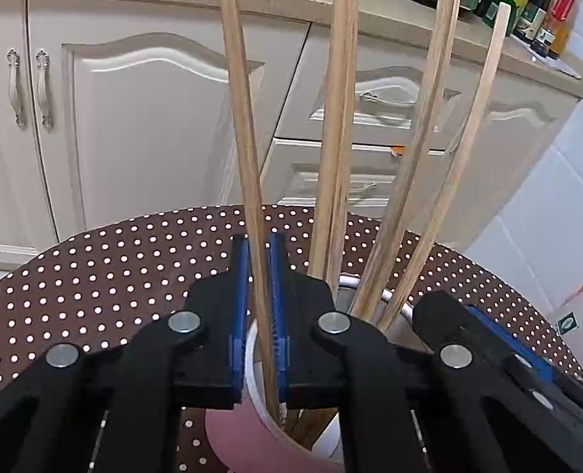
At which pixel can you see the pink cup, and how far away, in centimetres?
(256, 450), 14 centimeters

